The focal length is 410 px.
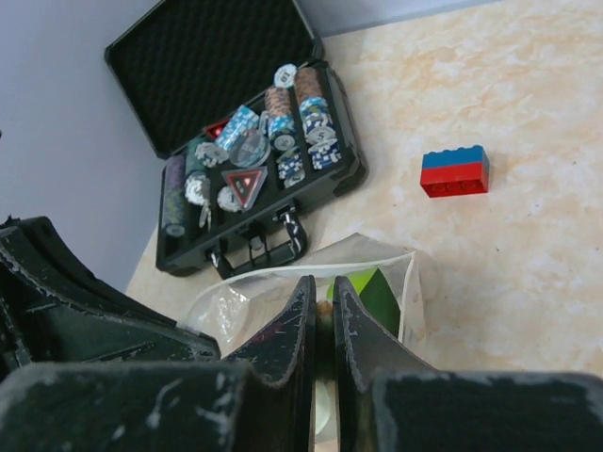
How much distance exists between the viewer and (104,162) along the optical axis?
73.3 cm

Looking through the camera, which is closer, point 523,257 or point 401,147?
point 523,257

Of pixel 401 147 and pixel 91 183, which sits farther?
pixel 91 183

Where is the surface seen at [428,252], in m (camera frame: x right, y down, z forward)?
(0.134, 0.028, 0.420)

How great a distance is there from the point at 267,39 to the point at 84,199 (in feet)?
1.322

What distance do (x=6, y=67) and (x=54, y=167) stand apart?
0.150m

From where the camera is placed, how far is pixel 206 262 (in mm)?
583

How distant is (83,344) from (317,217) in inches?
13.95

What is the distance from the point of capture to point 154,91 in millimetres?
700

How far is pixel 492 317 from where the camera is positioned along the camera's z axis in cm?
35.6

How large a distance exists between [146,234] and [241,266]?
13.49 inches

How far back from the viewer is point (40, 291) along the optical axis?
0.197 metres

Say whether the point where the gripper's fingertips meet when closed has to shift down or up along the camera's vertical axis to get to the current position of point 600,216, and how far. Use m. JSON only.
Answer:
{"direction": "up", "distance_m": 0.030}

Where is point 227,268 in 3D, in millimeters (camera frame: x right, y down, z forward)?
(-96, 56, 547)

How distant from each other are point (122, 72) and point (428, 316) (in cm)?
63.3

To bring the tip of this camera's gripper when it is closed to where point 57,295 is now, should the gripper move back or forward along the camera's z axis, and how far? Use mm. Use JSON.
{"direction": "forward", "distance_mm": 50}

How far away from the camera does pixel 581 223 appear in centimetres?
34.2

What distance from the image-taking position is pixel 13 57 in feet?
2.056

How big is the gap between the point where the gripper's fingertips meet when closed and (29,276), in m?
0.140

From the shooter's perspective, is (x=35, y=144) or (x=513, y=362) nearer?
(x=513, y=362)

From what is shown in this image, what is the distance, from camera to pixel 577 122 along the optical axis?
38.3 cm

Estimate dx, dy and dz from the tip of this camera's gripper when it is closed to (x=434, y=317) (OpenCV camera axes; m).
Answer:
(0.121, 0.068, 0.239)

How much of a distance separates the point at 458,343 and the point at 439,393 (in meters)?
0.372

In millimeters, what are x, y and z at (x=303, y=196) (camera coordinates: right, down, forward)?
(4, -36, 503)

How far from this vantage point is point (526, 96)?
42.8 cm

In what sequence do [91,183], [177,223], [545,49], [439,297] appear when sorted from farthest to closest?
[91,183] > [177,223] > [545,49] > [439,297]

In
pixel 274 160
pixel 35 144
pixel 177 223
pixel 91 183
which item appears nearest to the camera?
pixel 274 160
